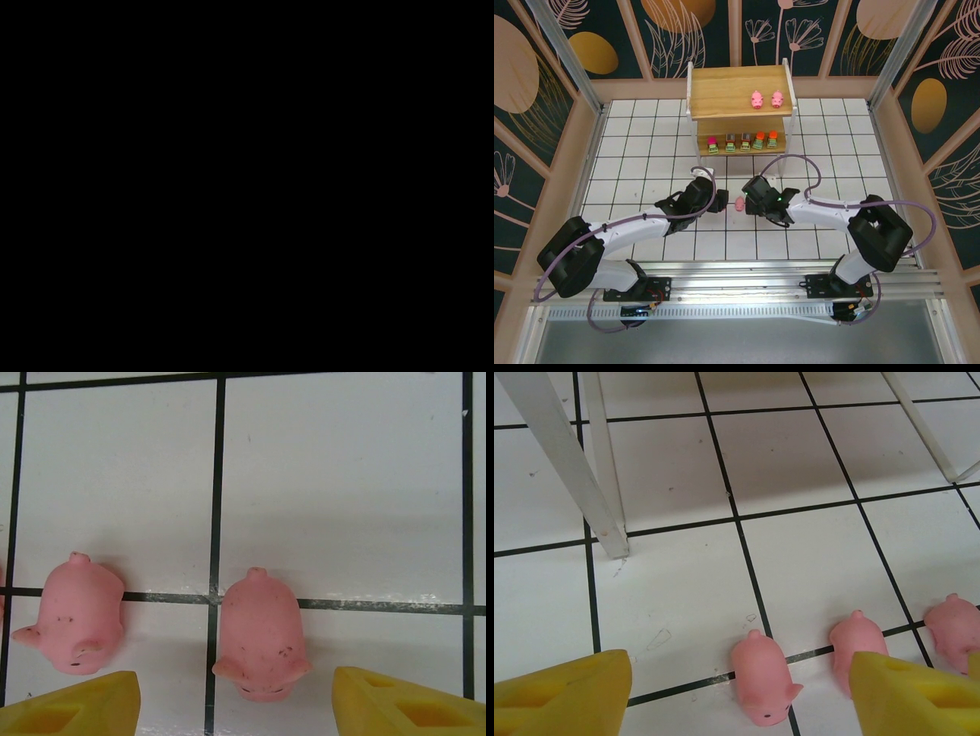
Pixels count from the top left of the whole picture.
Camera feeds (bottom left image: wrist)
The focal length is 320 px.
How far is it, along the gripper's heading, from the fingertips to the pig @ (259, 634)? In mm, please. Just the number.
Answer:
19
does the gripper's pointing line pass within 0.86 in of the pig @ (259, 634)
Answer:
yes
